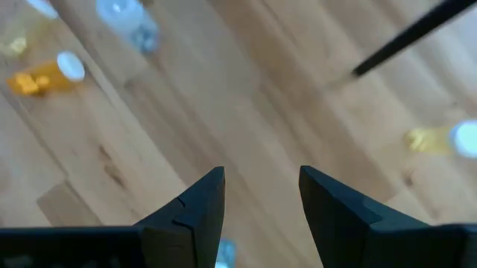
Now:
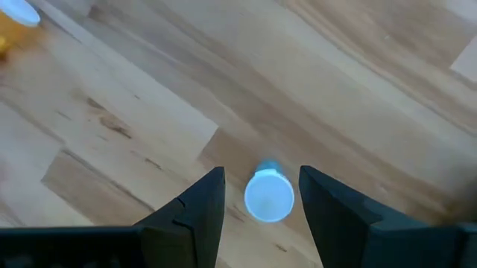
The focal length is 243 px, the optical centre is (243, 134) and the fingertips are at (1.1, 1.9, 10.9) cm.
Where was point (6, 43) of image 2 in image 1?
[49, 83]
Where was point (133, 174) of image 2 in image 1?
[116, 218]
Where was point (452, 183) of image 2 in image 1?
out of view
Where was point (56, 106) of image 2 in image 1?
[72, 144]
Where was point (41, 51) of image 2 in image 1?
[76, 99]
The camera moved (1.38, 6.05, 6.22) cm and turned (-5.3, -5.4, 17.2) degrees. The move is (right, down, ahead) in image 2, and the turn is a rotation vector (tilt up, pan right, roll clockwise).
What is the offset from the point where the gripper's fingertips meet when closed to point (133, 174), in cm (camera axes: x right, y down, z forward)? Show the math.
Match in image 1: (116, 218)
Lens distortion: small
Corrected for the turn = (116, 218) rotated by (5.3, 5.4, -17.2) degrees = (172, 219)
Parallax in y = 219 - 174 = 45 px
Pixels from centre = 219 - 134 = 85 px
Depth = (focal length · move down - pixels from centre · move ahead) / parallax = (243 · 6.05 - 85 · 6.22) / 45 = (1470.15 - 528.7) / 45 = 941.45 / 45 = 20.9 cm
Right of the camera ≈ -9.6 cm
Down from the camera ≈ 3.5 cm
Offset = (right, down, depth) - fingertips = (-9.6, 3.5, 20.9) - (1.1, 1.9, 10.9) = (-10.7, 1.6, 10.0) cm
Between the fingers? no
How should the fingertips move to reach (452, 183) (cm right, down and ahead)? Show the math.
Match in image 1: out of view, so can't triangulate
Estimated depth ≈ 17.9 cm
Right of the camera = (x - centre x) · depth / focal length = (452 - 243) · 17.9 / 243 = 15.4 cm
Down from the camera = (y - centre y) · depth / focal length = (183 - 134) · 17.9 / 243 = 3.6 cm
Offset = (right, down, depth) - fingertips = (15.4, 3.6, 17.9) - (1.1, 1.9, 10.9) = (14.3, 1.7, 7.0) cm
Between the fingers? no
